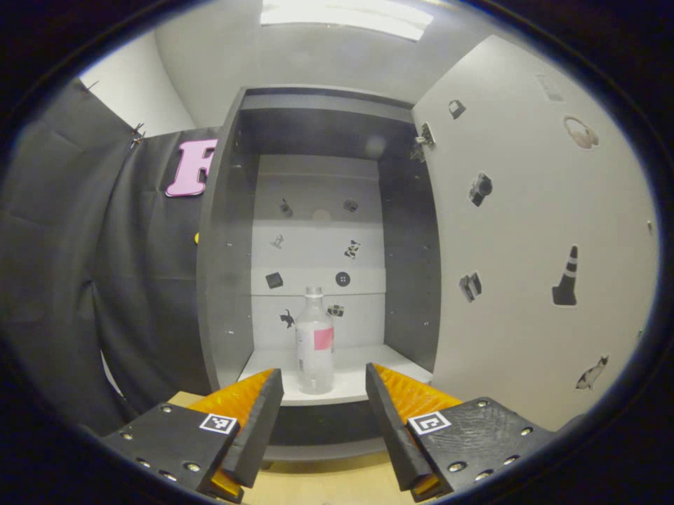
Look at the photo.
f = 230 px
Operator: Is it the case that the white shelf @ x=359, y=381 lies farther from the camera than the point at x=413, y=146? Answer in JSON.
Robot: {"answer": false}
Operator: Camera-to-cabinet @ x=222, y=266 range in millimeters? A rough figure will do. Answer in JSON.
Robot: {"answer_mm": 302}
Operator: Tell me the distance from the viewpoint to the point at x=397, y=213. In millimeters, please. A rough figure will do. Answer in JSON.
Robot: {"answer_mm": 524}
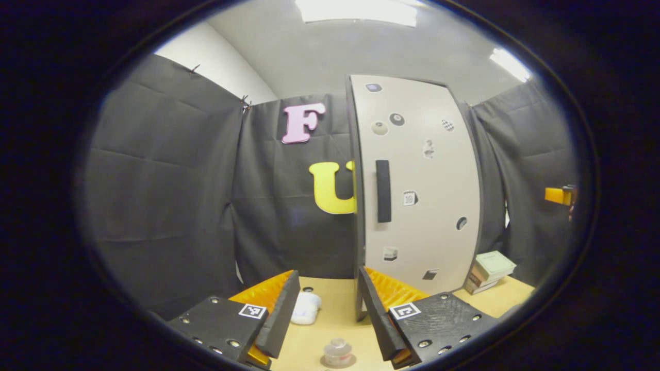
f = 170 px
Operator: Is it the case that the cabinet @ x=417, y=180 lies farther from the camera than the point at x=194, y=131? Answer in JSON.
Robot: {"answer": false}
Operator: Camera-to-point at x=282, y=151 range in millimeters? A rough figure will do. Answer in JSON.
Robot: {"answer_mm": 916}
Operator: Tell me the distance from the viewpoint to the point at x=225, y=144. In millimeters, please. A rough figure will do. Answer in JSON.
Robot: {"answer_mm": 843}
